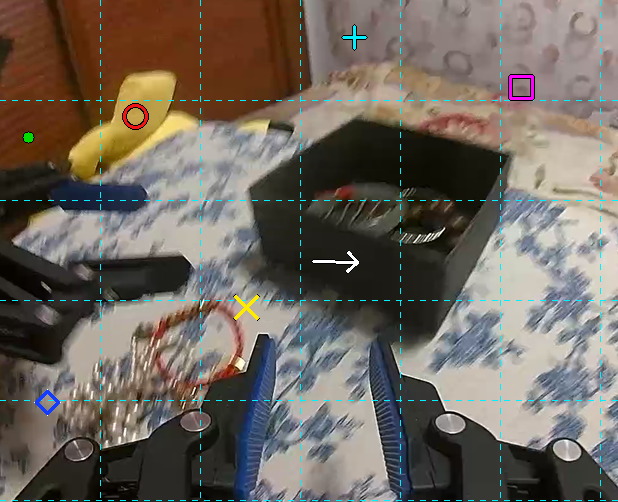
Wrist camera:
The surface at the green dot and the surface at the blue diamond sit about 761 mm from each other.
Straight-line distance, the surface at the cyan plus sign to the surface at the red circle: 1797 mm.
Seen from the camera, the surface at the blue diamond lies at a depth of 187 mm.
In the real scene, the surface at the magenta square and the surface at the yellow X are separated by 1979 mm, point to point.
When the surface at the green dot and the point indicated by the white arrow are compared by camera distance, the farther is the surface at the green dot.
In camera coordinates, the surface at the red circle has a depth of 600 mm.
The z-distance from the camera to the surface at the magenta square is 1633 mm.
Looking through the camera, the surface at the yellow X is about 234 mm away.
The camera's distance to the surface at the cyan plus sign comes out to 1994 mm.
